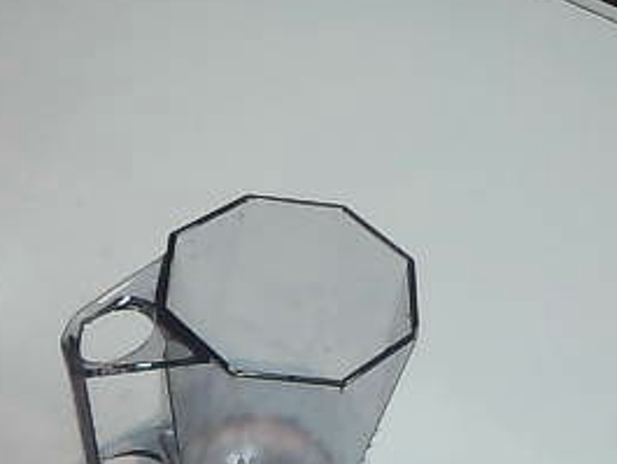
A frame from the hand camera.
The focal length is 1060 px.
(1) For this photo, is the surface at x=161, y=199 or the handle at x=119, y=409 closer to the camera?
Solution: The handle at x=119, y=409
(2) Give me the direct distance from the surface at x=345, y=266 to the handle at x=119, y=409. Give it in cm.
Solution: 11.7 centimetres
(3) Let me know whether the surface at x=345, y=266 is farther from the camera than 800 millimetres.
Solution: No
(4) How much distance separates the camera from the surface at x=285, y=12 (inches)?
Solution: 24.9 inches
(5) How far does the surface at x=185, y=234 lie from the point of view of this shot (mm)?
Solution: 324 millimetres
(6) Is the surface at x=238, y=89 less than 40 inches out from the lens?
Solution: Yes
